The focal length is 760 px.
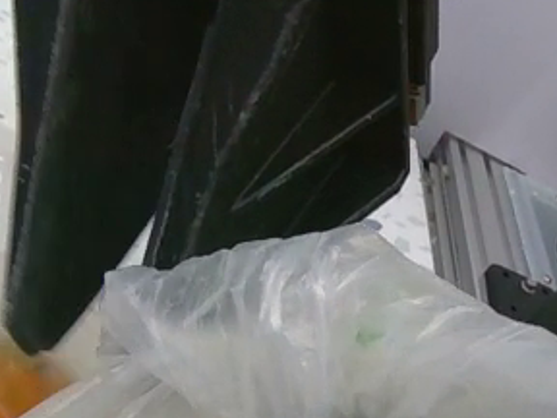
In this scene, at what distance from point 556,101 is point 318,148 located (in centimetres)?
61.9

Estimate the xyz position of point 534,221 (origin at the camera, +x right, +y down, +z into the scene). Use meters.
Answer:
(0.242, 0.010, 0.693)

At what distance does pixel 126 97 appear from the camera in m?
0.15

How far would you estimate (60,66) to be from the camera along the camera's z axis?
0.465ft

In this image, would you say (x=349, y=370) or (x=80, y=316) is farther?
(x=80, y=316)

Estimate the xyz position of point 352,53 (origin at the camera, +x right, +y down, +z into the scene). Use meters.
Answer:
(0.015, -0.030, 0.152)

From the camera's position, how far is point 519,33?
2.238ft

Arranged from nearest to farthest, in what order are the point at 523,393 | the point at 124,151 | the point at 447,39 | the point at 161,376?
1. the point at 523,393
2. the point at 161,376
3. the point at 124,151
4. the point at 447,39

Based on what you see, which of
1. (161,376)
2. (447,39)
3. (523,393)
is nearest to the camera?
(523,393)

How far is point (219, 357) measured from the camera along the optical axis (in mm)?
128

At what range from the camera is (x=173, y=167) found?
0.473 ft

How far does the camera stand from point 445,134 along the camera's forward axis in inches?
29.46

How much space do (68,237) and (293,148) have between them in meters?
0.05

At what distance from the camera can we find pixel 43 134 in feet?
0.48

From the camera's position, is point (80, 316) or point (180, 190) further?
point (80, 316)

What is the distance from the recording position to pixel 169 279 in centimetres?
14.0

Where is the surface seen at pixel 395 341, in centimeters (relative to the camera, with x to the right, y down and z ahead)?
(1.8, 2.0, 11.3)

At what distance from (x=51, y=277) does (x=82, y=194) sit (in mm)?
17

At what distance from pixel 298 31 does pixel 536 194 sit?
2.149ft

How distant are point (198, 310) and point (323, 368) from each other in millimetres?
27

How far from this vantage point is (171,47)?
156 mm
